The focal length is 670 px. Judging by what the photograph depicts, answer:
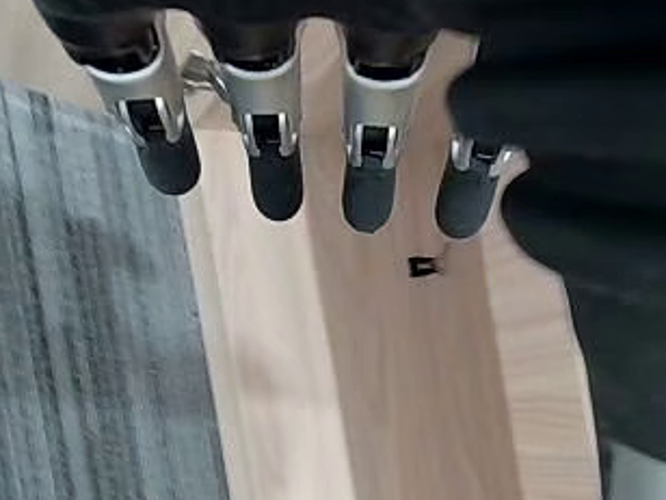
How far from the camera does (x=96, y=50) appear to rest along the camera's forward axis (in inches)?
4.48

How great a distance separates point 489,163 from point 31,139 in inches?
22.38

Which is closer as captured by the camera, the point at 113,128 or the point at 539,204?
the point at 539,204

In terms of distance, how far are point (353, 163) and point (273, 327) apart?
462 millimetres

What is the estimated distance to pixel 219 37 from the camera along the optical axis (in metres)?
0.123

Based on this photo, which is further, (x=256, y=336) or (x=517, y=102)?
(x=256, y=336)

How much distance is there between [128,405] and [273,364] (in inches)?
5.47

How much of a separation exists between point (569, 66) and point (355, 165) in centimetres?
13.1

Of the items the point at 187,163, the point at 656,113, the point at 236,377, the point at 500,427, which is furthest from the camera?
the point at 500,427

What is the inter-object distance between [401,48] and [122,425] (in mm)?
545

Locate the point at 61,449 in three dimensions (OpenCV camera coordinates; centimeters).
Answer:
(-23.7, 17.3, 57.5)

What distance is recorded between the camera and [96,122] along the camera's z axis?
0.664 meters

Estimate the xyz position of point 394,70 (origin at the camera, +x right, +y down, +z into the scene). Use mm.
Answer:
(13, -36, 152)

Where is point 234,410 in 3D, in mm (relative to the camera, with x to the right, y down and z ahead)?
(-91, 148, 621)

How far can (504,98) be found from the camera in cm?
6.4

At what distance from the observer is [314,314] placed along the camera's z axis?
2.154 ft

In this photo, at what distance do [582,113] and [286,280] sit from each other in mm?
600

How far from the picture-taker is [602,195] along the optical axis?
6.2 centimetres

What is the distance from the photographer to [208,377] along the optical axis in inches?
25.85

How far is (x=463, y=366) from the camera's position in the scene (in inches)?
28.19

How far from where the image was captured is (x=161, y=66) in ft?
0.438

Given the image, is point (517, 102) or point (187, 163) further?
point (187, 163)

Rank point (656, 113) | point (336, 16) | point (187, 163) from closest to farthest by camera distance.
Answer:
1. point (656, 113)
2. point (336, 16)
3. point (187, 163)
